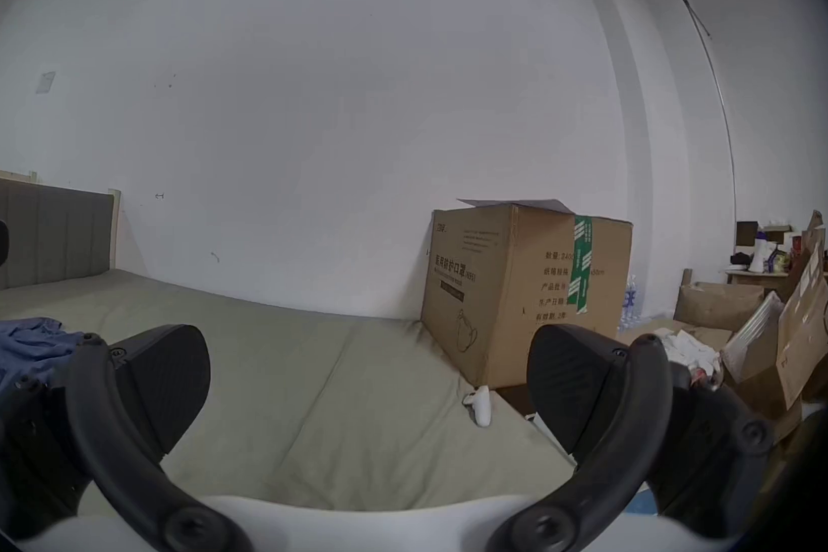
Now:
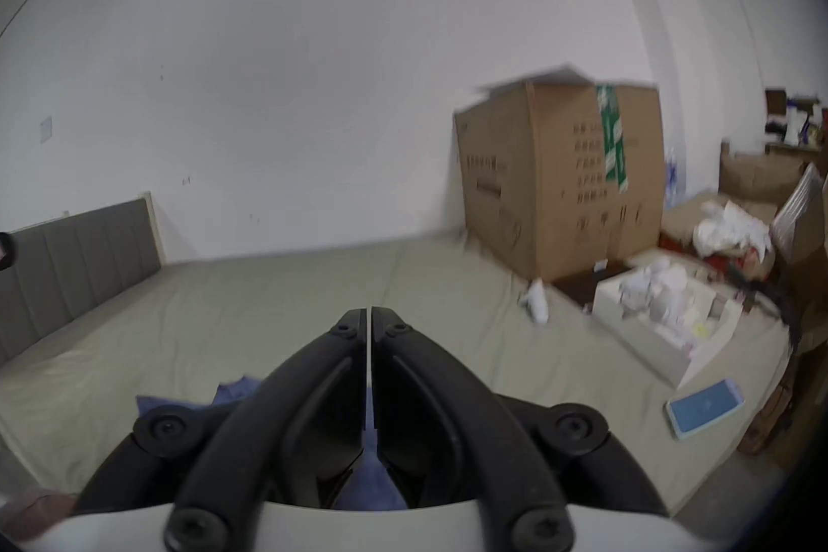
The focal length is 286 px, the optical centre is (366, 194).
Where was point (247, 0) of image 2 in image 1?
[275, 42]
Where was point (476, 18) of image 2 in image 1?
[478, 125]
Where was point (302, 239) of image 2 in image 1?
[256, 291]
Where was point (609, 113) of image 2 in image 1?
[582, 243]
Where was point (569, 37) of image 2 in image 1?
[558, 159]
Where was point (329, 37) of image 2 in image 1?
[339, 105]
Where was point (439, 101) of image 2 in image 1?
[424, 195]
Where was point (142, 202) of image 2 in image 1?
[110, 198]
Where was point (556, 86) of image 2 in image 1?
[539, 212]
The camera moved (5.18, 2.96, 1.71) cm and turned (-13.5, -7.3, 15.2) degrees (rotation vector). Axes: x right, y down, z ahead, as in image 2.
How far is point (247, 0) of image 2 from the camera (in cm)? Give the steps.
Match in image 1: (275, 42)
Lens distortion: too large to triangulate
Depth ≈ 107.9 cm
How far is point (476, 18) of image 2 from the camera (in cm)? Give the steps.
Match in image 1: (478, 125)
Lens distortion: too large to triangulate
Depth ≈ 108.4 cm
